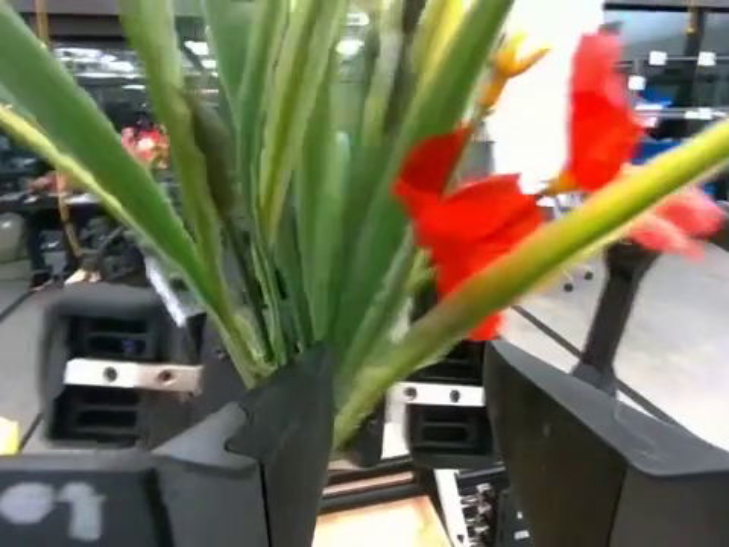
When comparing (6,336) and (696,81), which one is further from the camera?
(696,81)

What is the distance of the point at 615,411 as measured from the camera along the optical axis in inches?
2.80

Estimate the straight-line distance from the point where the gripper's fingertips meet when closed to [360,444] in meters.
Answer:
0.082

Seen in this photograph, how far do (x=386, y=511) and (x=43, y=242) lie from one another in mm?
3926

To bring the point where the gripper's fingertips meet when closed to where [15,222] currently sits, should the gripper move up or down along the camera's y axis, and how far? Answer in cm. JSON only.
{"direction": "up", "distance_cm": 40.7}

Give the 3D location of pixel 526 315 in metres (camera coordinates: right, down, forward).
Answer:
(1.126, 0.291, 3.408)

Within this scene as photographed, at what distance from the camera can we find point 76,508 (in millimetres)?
35

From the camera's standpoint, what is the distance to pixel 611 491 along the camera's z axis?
5.8cm

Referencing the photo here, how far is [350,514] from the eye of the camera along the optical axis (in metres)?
0.697

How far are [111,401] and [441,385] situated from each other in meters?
0.135

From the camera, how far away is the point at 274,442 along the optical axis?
0.208ft

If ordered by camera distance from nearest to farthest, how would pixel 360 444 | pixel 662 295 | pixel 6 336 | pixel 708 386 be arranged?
pixel 360 444 < pixel 708 386 < pixel 6 336 < pixel 662 295

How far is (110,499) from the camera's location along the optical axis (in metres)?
0.035

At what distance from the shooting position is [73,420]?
7.39 inches

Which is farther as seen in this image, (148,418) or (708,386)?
(708,386)

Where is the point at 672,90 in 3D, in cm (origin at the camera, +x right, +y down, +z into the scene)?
(294.0, -174.8, 464.7)

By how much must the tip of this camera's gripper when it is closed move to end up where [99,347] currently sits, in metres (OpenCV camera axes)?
(-0.115, 0.009, 0.083)

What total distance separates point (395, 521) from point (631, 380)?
2377 millimetres

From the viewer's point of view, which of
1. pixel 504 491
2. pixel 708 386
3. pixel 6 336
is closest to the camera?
pixel 504 491

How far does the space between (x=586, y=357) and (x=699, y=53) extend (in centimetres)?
532.3

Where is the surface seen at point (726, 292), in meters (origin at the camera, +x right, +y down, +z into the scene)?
(2.779, 0.146, 3.713)

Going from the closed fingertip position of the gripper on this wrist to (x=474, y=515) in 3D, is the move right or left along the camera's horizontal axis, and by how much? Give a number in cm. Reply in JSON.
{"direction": "right", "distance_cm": 16.5}

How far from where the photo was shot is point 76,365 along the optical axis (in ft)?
0.595

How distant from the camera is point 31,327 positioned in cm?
327.8

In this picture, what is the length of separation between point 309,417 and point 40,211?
431.1cm
